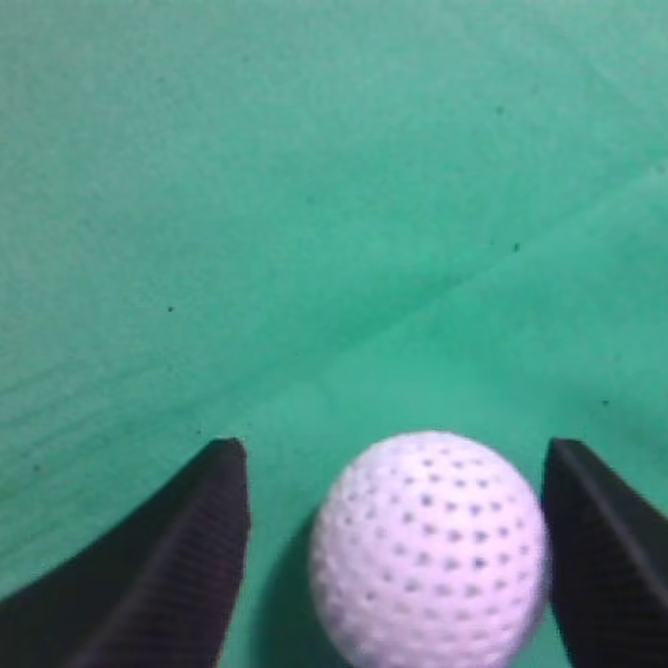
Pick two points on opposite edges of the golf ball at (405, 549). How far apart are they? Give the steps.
Real size ≈ 3.6 cm
Opposite edges: (311, 549), (547, 549)
Apparent size = 547 − 311 = 236 px
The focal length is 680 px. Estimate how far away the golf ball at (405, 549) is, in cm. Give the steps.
Distance from the camera = focal length × real size ÷ apparent size = 680 × 3.6 ÷ 236 = 10.4 cm
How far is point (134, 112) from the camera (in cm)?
13.2
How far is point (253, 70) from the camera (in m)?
0.135
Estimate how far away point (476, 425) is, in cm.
14.0
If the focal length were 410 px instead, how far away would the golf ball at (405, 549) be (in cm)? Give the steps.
Distance from the camera = focal length × real size ÷ apparent size = 410 × 3.6 ÷ 236 = 6.3 cm
